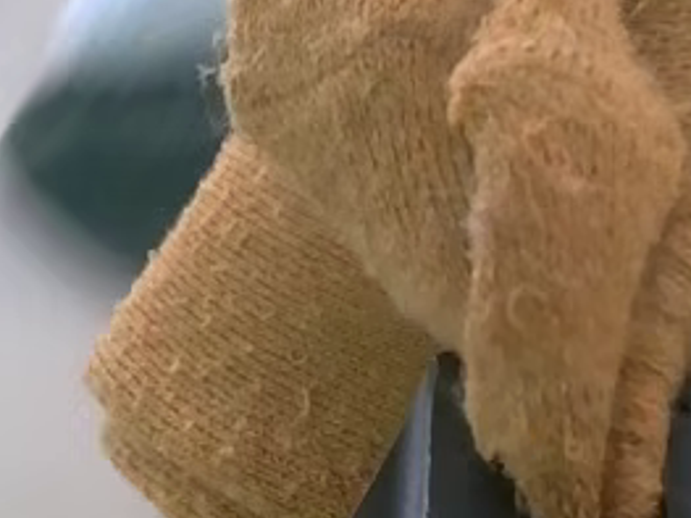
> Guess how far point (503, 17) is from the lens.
~8.3 centimetres
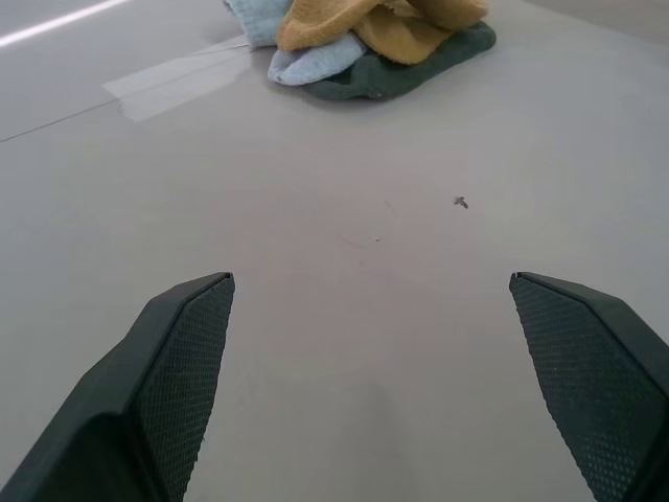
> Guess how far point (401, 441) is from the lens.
~12.6 centimetres
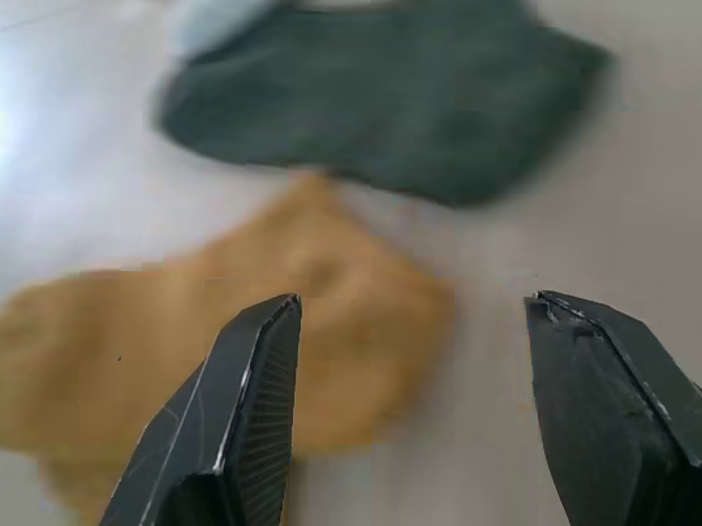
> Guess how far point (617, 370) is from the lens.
~6.6 centimetres
